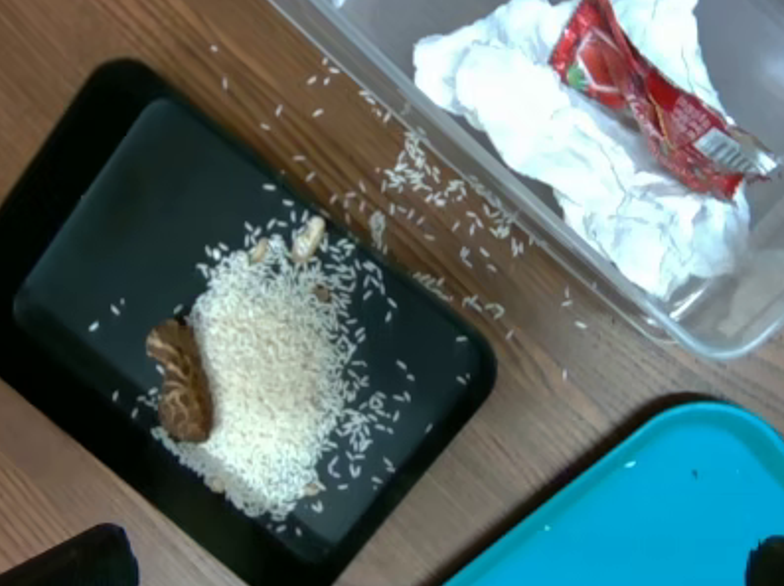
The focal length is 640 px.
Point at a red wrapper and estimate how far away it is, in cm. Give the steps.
Location: (707, 152)
Endpoints: (569, 22), (738, 186)
Apparent span = √((738 - 569)² + (186 - 22)²) = 235 px
Actual span ≈ 11.6 cm
Depth = focal length × actual span / apparent span = 640 × 11.6 / 235 = 31.6 cm
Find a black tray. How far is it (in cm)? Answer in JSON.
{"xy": [141, 192], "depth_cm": 37.5}
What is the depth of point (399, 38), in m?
0.360
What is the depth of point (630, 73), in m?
0.313
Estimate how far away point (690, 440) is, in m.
0.355
